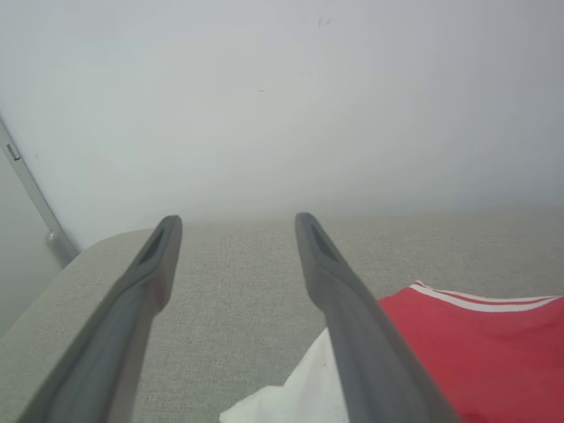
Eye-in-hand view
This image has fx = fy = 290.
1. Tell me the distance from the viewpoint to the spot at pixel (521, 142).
Depth: 542 millimeters.
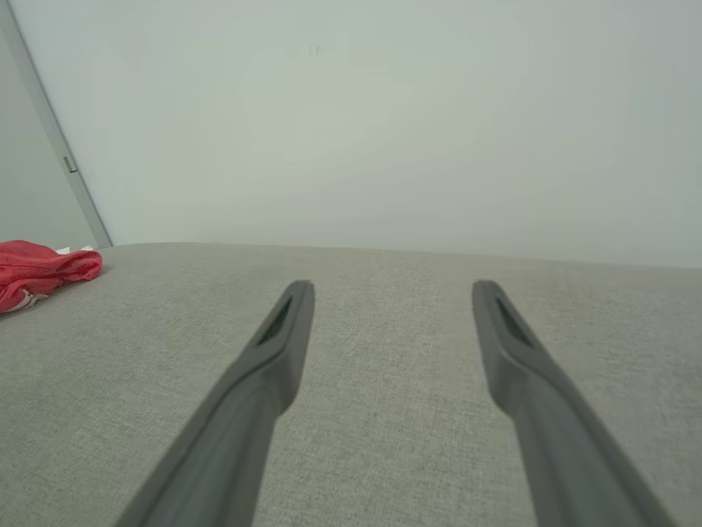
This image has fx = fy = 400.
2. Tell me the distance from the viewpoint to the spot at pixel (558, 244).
Depth: 588 millimeters.
